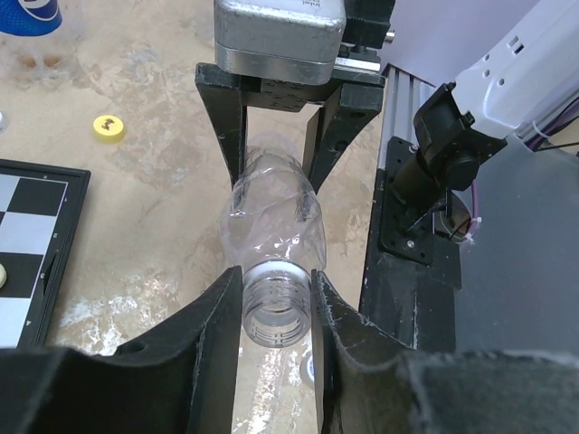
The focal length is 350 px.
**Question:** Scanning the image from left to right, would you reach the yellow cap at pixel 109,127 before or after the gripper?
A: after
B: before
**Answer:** B: before

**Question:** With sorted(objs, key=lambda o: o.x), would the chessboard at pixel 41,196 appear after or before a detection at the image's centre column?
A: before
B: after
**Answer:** A: before

